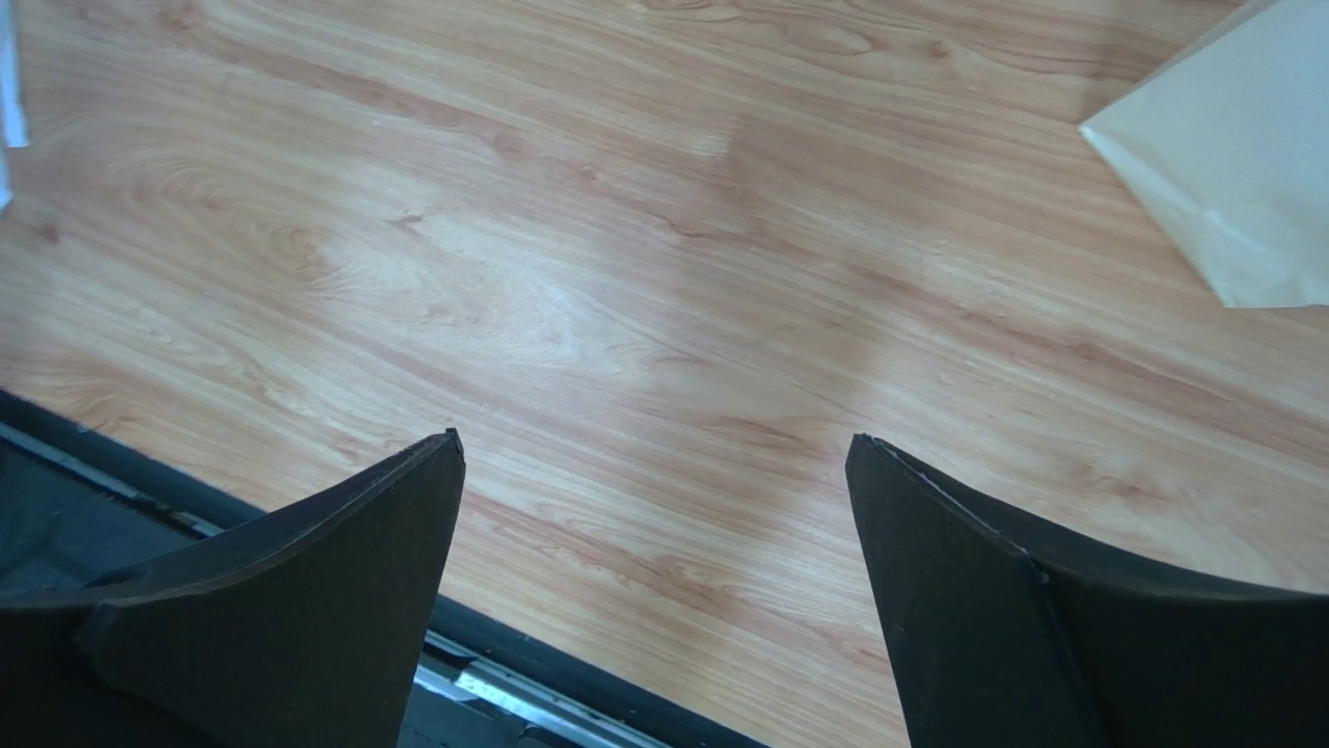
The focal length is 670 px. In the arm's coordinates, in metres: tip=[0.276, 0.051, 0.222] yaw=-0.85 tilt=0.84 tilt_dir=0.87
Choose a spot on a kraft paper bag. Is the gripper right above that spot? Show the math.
Kraft paper bag: at (1232, 156)
Going straight down, the gripper lands at: (725, 381)
Error right in the picture: about 0.225 m
Error up in the picture: about 0.102 m
Picture right, in the arm's axes = (cos(yaw), sin(yaw)) = (cos(-0.85), sin(-0.85)) = (0.660, -0.751)
Picture up, in the arm's axes = (-sin(yaw), cos(yaw)) = (0.751, 0.660)
Move = error right * picture right + error up * picture up = 0.225 * (0.660, -0.751) + 0.102 * (0.751, 0.660) = (0.225, -0.102) m
Goal = tip + move = (0.276, 0.051) + (0.225, -0.102) = (0.501, -0.051) m
Length of the move = sqrt(0.225^2 + (-0.102)^2) = 0.247 m
Lined up (within 0.02 m)? 0.247 >= 0.02, so no
